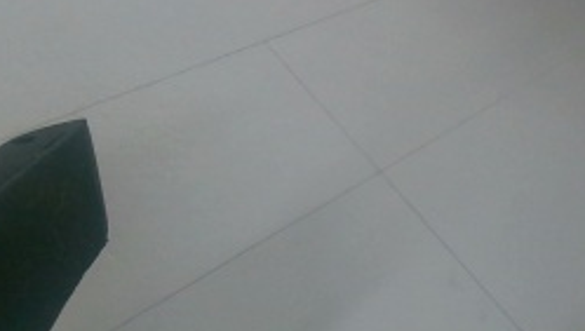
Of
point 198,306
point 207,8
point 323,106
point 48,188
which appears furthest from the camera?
point 207,8

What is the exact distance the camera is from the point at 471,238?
216mm

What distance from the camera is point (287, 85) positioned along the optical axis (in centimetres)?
25.0

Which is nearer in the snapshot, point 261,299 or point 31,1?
point 261,299

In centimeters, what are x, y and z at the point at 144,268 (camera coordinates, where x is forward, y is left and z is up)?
(18.8, 5.4, -3.8)

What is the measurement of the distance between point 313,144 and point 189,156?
0.055 metres

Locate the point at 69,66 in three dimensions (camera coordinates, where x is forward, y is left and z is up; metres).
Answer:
(0.236, 0.100, 0.044)

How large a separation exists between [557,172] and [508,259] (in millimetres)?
62

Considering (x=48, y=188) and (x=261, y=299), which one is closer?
(x=48, y=188)

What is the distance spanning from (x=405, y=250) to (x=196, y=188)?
9.0cm

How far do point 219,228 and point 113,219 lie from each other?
4.0 centimetres

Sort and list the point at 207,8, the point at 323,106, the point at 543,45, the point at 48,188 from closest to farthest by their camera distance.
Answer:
the point at 48,188
the point at 323,106
the point at 207,8
the point at 543,45

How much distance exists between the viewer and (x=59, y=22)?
0.251 metres

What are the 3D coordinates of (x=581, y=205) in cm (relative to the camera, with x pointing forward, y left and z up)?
(23.6, -13.9, -1.9)

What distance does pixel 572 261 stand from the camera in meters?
0.218

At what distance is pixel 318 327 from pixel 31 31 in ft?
0.617

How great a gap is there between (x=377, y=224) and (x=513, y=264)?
6.2 cm

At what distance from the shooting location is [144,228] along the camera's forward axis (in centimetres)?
19.7

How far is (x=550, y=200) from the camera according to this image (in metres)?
0.235

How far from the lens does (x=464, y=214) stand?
0.731ft

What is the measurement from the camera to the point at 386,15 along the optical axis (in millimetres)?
292

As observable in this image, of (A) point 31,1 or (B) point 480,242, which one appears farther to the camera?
(A) point 31,1

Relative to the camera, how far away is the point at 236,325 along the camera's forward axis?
0.595ft
